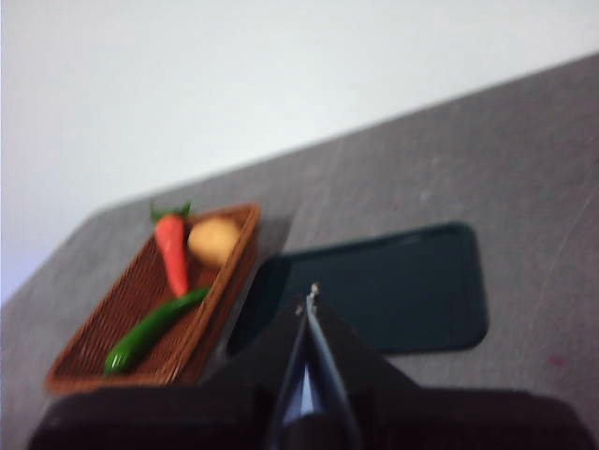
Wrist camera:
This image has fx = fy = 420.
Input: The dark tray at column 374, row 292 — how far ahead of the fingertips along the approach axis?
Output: Moving straight along its axis, the tool tip reaches the level of the dark tray at column 374, row 292 after 28.0 cm.
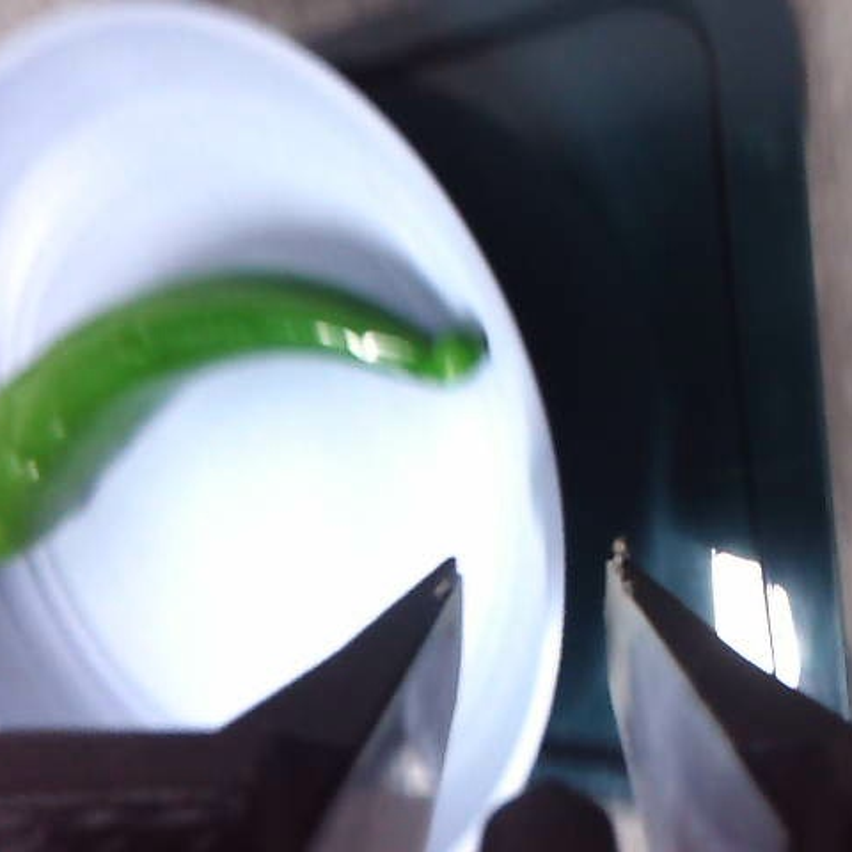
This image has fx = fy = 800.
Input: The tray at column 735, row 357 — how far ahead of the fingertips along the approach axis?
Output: Moving straight along its axis, the tool tip reaches the level of the tray at column 735, row 357 after 3.1 cm.
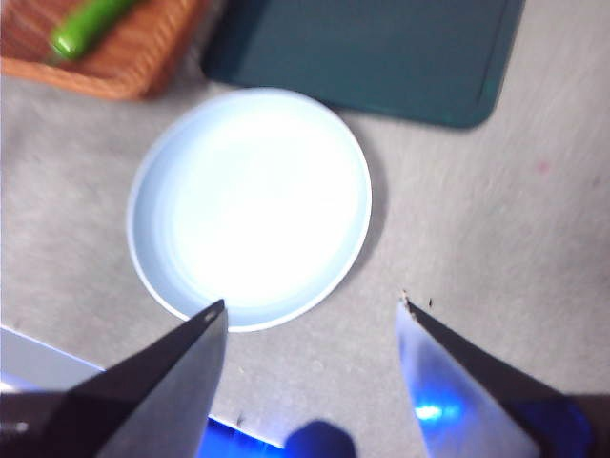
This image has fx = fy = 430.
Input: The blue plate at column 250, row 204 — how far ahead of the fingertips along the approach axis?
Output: Moving straight along its axis, the tool tip reaches the level of the blue plate at column 250, row 204 after 24.1 cm.
